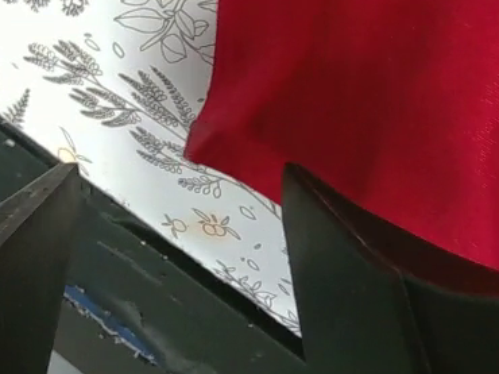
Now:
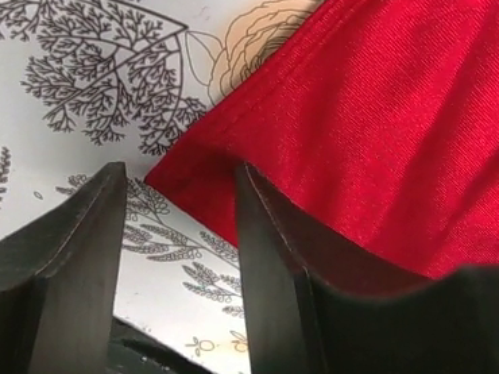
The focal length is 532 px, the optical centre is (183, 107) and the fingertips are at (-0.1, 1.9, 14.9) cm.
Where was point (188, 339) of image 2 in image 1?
[161, 217]
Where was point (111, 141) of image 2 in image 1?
[43, 6]
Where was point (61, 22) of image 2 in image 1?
out of view
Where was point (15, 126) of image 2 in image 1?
out of view
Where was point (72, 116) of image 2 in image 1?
out of view
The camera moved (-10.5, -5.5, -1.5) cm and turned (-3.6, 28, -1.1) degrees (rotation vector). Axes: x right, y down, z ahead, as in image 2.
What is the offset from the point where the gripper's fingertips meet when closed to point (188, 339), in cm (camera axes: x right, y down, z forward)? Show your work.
In image 1: (161, 217)
Lens distortion: small
With the camera's turn undone = (161, 217) rotated by (3.6, -28, 1.1) degrees = (-129, 193)
Disparity in x = -129 − 188 = -317 px
Pixels from centre = -129 − 183 = -312 px
Depth = (focal length × move right − pixels from centre × move ahead) / disparity = (532 × (-10.5) − (-312) × (-1.5)) / (-317) = (-5586 − 468) / (-317) = -6054 / (-317) = 19.1 cm
Right of the camera = (x − centre x) × depth / focal length = (188 − 183) × 19.1 / 532 = 0.2 cm
Down from the camera = (y − centre y) × depth / focal length = (339 − 107) × 19.1 / 532 = 8.3 cm
Offset = (right, down, depth) − fingertips = (0.2, 8.3, 19.1) − (-0.1, 1.9, 14.9) = (0.3, 6.4, 4.2) cm
Would closing now pinch that exact spot? no
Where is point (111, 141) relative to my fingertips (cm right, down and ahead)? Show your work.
In image 1: (43, 6)
Lens distortion: small
With the camera's turn undone = (43, 6) rotated by (3.6, -28, 1.1) degrees = (-312, -75)
Disparity in x = -312 − 111 = -423 px
Pixels from centre = -312 − 183 = -495 px
Depth = (focal length × move right − pixels from centre × move ahead) / disparity = (532 × (-10.5) − (-495) × (-1.5)) / (-423) = (-5586 − 742.5) / (-423) = -6328.5 / (-423) = 15.0 cm
Right of the camera = (x − centre x) × depth / focal length = (111 − 183) × 15.0 / 532 = -2.0 cm
Down from the camera = (y − centre y) × depth / focal length = (141 − 107) × 15.0 / 532 = 1.0 cm
Offset = (right, down, depth) − fingertips = (-2.0, 1.0, 15.0) − (-0.1, 1.9, 14.9) = (-1.9, -0.9, 0.1) cm
Would closing now pinch that exact spot? maybe
